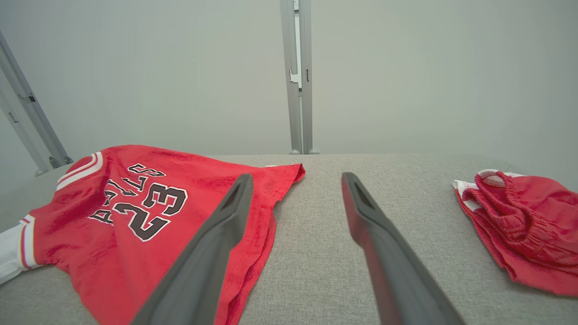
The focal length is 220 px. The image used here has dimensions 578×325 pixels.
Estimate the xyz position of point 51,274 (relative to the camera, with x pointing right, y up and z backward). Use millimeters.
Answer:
(-276, -133, -240)

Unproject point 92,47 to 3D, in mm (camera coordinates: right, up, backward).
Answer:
(-646, 372, -698)

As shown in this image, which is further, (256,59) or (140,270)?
(256,59)

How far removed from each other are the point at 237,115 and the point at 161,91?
10.55 inches

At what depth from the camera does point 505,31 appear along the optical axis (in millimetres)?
552

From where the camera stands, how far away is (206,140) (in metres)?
0.815

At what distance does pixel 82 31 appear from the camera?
0.678 m

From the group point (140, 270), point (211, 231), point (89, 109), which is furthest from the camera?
point (89, 109)

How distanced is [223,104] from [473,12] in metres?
0.748

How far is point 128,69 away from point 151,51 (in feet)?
0.361

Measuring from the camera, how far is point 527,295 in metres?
0.190

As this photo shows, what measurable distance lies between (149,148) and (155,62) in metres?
0.452

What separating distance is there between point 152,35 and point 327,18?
52.7 cm

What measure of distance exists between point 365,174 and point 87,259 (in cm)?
39.8

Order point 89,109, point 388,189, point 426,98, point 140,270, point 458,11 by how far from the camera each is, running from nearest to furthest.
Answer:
point 140,270
point 388,189
point 458,11
point 426,98
point 89,109

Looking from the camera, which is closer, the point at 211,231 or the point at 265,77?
the point at 211,231

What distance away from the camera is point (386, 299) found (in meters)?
0.062

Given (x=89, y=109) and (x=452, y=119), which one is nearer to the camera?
(x=452, y=119)

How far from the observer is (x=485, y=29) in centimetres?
55.7

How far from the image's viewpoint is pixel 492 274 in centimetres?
21.1

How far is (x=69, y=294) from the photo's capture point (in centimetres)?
22.0

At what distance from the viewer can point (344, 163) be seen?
42.7cm

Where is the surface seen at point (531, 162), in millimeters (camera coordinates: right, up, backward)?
(804, -5, -700)
